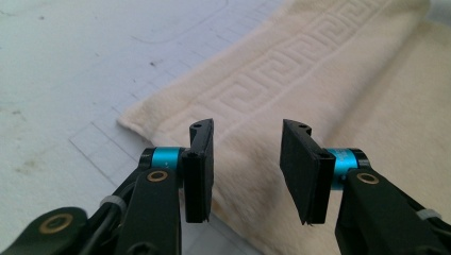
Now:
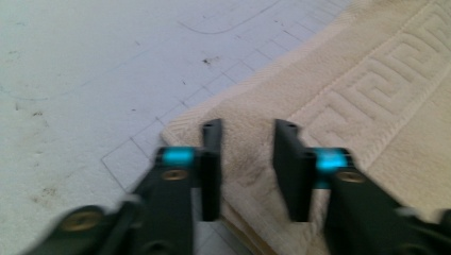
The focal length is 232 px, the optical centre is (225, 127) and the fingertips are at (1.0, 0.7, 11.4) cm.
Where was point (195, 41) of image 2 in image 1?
[144, 50]
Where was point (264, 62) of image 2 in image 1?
[199, 60]
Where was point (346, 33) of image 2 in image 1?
[263, 33]
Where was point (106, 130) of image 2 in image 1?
[72, 119]
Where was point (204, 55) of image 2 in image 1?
[151, 59]
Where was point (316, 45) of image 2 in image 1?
[240, 44]
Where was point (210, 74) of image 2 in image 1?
[155, 73]
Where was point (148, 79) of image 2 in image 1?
[105, 80]
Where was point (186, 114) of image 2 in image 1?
[136, 103]
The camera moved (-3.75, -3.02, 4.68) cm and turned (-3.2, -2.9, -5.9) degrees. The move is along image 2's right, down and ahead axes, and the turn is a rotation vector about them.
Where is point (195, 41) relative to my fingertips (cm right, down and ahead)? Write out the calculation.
In image 1: (144, 50)
Lens distortion: small
Corrected for the turn = (144, 50) rotated by (3.2, 2.9, 5.9) degrees = (164, 29)
Shift in x = 164 - 195 = -31 px
Pixels from centre = 164 - 225 = -61 px
Depth = (focal length × move right - pixels from centre × move ahead) / shift = (232 × (-3.75) - (-61) × 4.68) / (-31) = (-870 - (-285.48)) / (-31) = -584.52 / (-31) = 18.9 cm
Right of the camera = (x - centre x) × depth / focal length = (195 - 225) × 18.9 / 232 = -2.4 cm
Down from the camera = (y - centre y) × depth / focal length = (41 - 127) × 18.9 / 232 = -7.0 cm
From the fingertips = (right, down, depth) - fingertips = (-2.4, -7.0, 18.9) - (1.0, 0.7, 11.4) = (-3.4, -7.7, 7.5) cm
Between the fingers? no
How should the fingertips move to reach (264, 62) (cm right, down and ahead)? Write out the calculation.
In image 1: (199, 60)
Lens distortion: small
Corrected for the turn = (199, 60) rotated by (3.2, 2.9, 5.9) degrees = (218, 44)
Shift in x = 218 - 264 = -46 px
Pixels from centre = 218 - 225 = -7 px
Depth = (focal length × move right - pixels from centre × move ahead) / shift = (232 × (-3.75) - (-7) × 4.68) / (-46) = (-870 - (-32.76)) / (-46) = -837.24 / (-46) = 18.2 cm
Right of the camera = (x - centre x) × depth / focal length = (264 - 225) × 18.2 / 232 = 3.1 cm
Down from the camera = (y - centre y) × depth / focal length = (62 - 127) × 18.2 / 232 = -5.1 cm
From the fingertips = (right, down, depth) - fingertips = (3.1, -5.1, 18.2) - (1.0, 0.7, 11.4) = (2.1, -5.8, 6.8) cm
Between the fingers? no
